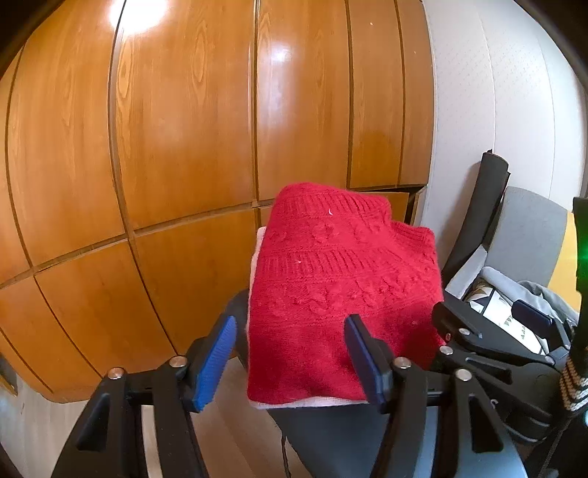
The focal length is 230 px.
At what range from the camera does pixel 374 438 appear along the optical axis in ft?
0.779

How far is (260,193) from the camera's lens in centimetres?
63.4

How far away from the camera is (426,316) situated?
8.10 inches

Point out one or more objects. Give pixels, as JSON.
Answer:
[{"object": "white garment", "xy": [257, 257]}]

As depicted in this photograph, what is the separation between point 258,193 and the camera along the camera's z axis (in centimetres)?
63.0

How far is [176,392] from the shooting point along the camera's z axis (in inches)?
2.41

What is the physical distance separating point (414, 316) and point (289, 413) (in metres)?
0.236

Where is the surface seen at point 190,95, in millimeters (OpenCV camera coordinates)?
(-239, -384, 405)

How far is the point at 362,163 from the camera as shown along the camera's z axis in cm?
80.4

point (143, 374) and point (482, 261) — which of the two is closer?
point (143, 374)

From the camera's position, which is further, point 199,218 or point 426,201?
point 426,201

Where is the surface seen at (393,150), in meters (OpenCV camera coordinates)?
(0.473, -0.477, 0.875)

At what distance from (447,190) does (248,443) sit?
162.2 centimetres

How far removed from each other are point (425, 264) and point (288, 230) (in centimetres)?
17.7

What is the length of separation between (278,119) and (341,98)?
0.269 metres

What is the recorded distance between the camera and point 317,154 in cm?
68.1

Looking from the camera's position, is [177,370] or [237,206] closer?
[177,370]

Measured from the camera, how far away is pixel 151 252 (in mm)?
528
